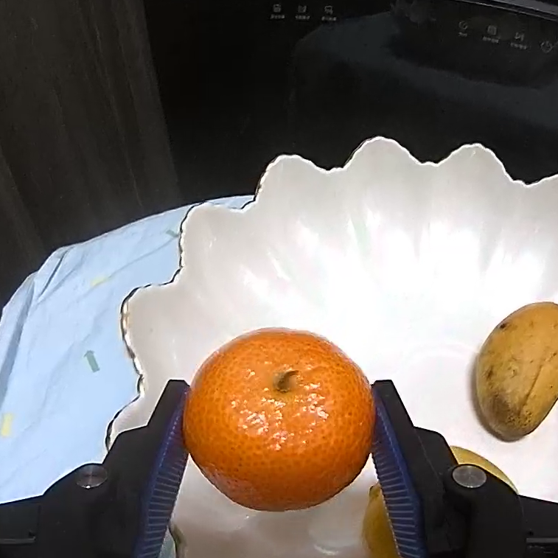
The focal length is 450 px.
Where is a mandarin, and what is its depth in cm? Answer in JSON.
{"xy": [278, 418], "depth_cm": 9.0}
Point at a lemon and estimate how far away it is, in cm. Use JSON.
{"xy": [377, 528], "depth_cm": 13.9}
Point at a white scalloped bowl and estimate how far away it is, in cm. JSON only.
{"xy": [388, 255], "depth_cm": 26.2}
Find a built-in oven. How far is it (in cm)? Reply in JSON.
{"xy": [311, 32], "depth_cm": 41.9}
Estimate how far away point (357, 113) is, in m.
0.467
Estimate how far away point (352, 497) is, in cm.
17.8
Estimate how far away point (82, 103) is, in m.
0.476
